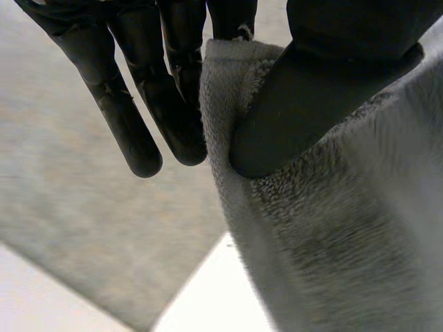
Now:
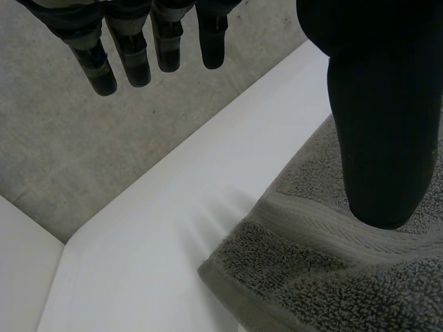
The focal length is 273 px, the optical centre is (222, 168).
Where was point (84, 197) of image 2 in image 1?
[158, 290]
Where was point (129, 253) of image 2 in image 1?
out of view
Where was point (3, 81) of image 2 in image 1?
[83, 204]
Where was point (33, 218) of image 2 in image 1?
[117, 319]
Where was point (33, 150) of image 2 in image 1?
[111, 256]
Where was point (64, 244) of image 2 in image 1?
out of view
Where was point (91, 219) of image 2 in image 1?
[166, 310]
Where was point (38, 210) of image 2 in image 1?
[120, 310]
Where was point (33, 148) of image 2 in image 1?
[110, 254]
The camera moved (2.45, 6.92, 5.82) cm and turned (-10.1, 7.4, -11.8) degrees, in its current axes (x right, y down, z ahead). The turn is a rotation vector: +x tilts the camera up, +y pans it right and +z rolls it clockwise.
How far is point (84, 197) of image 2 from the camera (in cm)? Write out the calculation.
In image 1: (158, 290)
Lens distortion: small
With the camera's turn undone = (158, 290) rotated by (10.1, -7.4, 11.8) degrees = (106, 222)
Disparity in y = 222 - 197 = 25 px
Pixels from centre = 222 - 168 = 54 px
Depth = (focal length × move down - pixels from centre × move ahead) / disparity = (273 × 6.92 - 54 × 5.82) / 25 = (1889.16 - 314.28) / 25 = 1574.88 / 25 = 63.0 cm
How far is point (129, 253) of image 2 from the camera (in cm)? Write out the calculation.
In image 1: out of view, so can't triangulate
Estimated depth ≈ 40.8 cm
